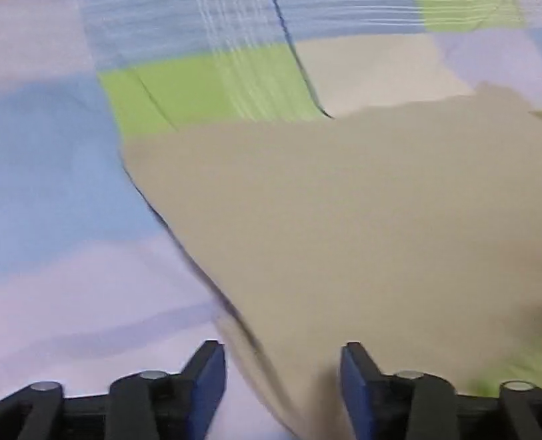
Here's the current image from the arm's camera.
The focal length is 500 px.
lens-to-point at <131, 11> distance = 35.0 centimetres
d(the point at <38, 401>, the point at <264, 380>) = 12.2 centimetres
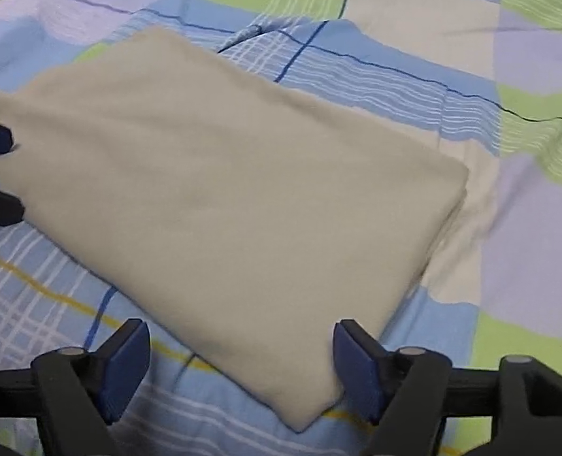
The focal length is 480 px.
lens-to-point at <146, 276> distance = 19.9 centimetres
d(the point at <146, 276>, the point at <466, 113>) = 26.8 centimetres
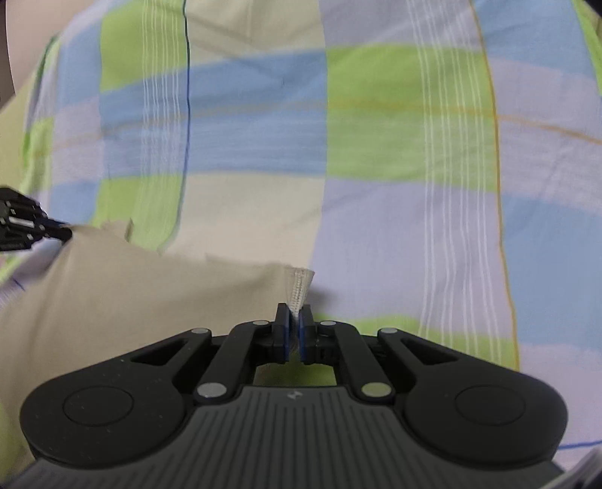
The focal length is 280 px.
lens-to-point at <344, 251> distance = 23.2 centimetres
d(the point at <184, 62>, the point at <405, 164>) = 29.7 centimetres
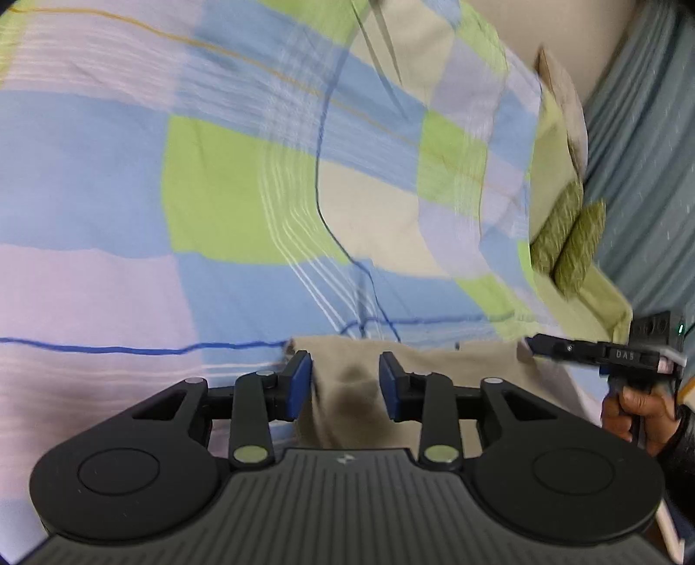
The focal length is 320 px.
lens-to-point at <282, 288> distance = 22.4 centimetres
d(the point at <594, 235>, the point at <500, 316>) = 87.3 centimetres
